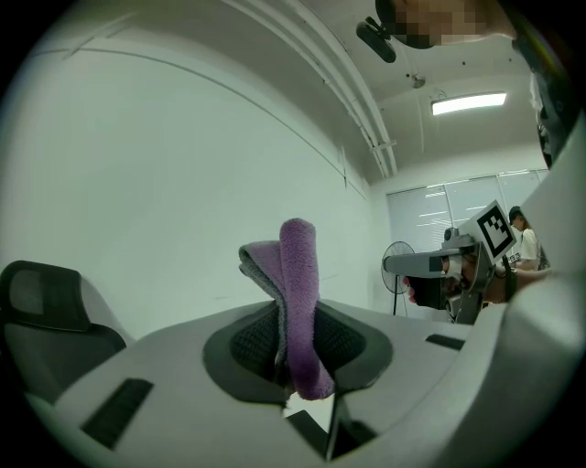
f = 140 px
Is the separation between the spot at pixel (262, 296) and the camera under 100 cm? yes
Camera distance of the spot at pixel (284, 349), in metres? approximately 0.089 m
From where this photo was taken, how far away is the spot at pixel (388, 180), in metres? approximately 2.184 m
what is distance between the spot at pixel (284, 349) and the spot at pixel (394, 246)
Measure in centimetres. approximately 239.5 cm
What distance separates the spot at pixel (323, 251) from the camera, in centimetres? approximately 102.5 cm
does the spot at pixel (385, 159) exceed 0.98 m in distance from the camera yes
